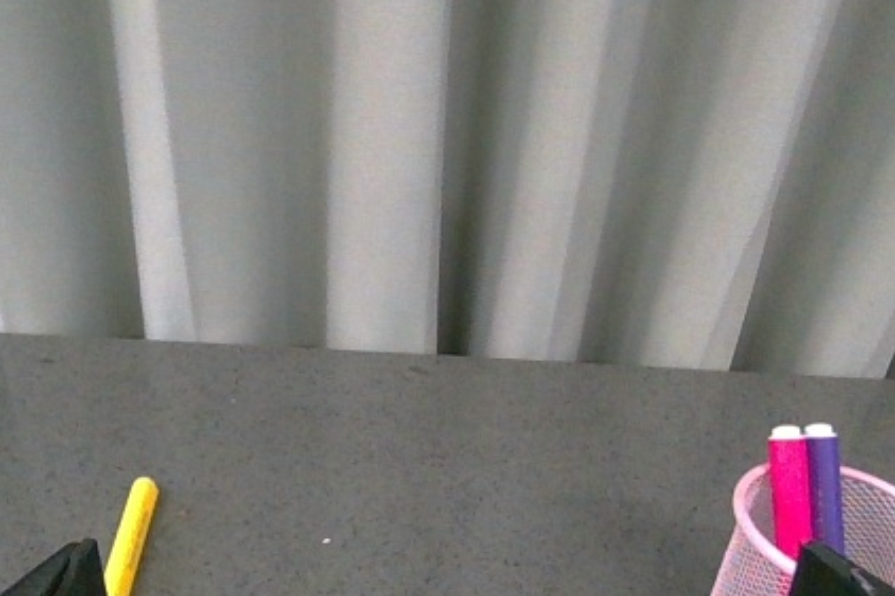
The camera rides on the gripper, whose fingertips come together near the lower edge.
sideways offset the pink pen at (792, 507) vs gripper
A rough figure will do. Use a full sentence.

The lateral shift required before the jaws line up with the pink pen at (792, 507) is 17cm right.

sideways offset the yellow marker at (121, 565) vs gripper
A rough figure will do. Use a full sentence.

The lateral shift required before the jaws line up with the yellow marker at (121, 565) is 13cm left.

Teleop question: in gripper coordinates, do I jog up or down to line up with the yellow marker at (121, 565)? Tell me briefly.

Move the gripper down.

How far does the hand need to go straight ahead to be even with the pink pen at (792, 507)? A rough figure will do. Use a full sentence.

The remaining forward travel before the fingers are even with the pink pen at (792, 507) is 20cm.

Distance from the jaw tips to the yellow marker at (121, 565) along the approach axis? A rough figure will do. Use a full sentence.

Only counting the approach direction, the yellow marker at (121, 565) is forward of the fingertip plane by 26cm.

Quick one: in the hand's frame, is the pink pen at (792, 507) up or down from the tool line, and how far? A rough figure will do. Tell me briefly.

It's 14cm down.

